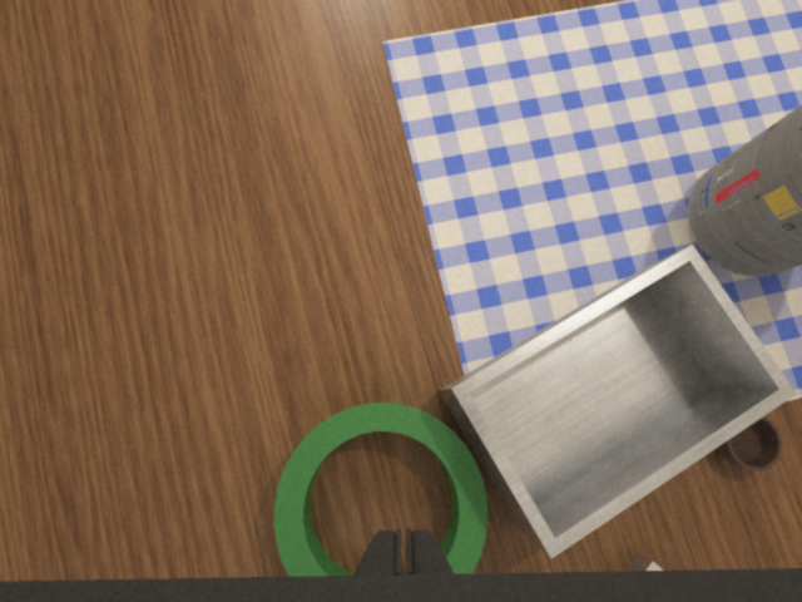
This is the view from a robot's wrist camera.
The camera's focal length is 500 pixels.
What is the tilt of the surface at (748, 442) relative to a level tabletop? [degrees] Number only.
0
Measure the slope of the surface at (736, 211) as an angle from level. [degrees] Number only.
90
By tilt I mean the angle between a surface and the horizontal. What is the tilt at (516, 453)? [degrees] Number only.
0
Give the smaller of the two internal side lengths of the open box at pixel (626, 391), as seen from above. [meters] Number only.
0.072
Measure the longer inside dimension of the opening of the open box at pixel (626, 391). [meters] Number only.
0.128
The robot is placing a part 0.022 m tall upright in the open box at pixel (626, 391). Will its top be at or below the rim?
Yes.
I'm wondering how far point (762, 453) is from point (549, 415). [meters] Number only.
0.119
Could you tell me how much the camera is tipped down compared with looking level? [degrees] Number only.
79
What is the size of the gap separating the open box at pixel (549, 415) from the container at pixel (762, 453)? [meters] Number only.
0.008
